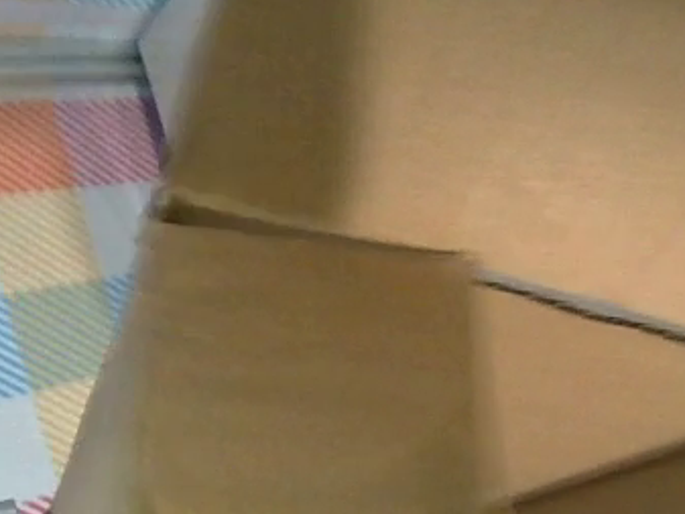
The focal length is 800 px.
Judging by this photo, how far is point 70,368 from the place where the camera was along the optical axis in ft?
2.403

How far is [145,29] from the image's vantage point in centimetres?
78.6

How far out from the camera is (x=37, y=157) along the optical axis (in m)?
0.777

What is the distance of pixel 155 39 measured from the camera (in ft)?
2.520

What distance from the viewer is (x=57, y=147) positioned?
0.789 metres

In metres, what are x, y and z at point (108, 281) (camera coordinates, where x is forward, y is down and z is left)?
(0.775, 0.025, 0.216)

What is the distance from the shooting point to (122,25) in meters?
0.781

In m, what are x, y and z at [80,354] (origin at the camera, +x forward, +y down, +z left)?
(0.740, 0.089, 0.233)

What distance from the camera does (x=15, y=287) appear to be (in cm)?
73.0

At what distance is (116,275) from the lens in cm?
78.2

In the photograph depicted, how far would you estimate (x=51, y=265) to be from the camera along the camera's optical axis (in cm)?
75.2

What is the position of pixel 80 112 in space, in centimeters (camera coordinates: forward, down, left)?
(81.2, -13.5, 24.7)
